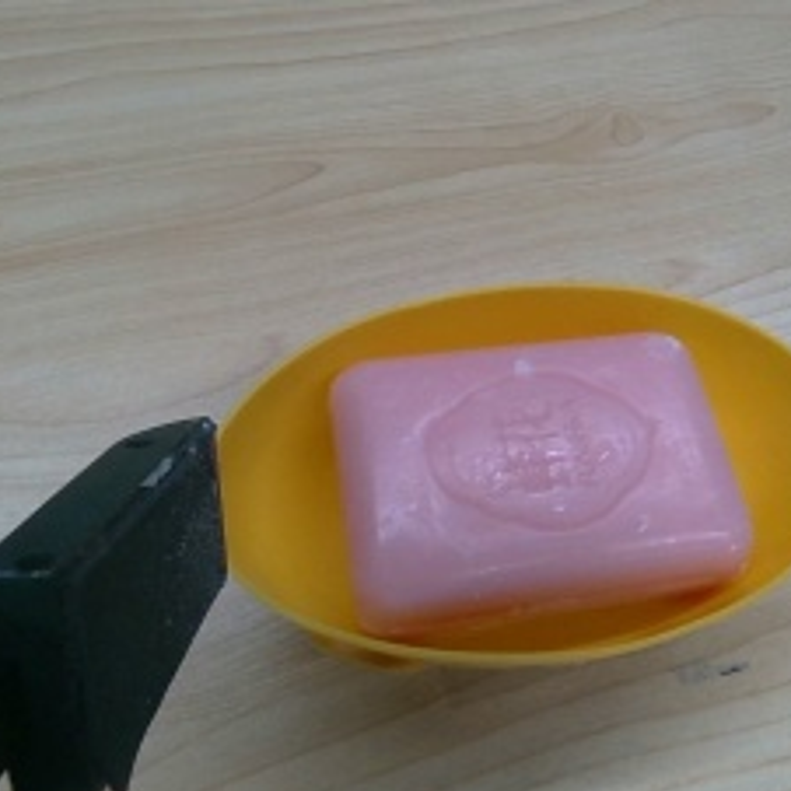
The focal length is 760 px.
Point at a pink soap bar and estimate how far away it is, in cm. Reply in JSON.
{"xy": [537, 481], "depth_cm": 14.2}
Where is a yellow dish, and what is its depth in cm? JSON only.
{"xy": [775, 400], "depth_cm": 16.2}
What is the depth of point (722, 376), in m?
0.17
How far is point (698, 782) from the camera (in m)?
0.17
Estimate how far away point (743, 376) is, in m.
0.17
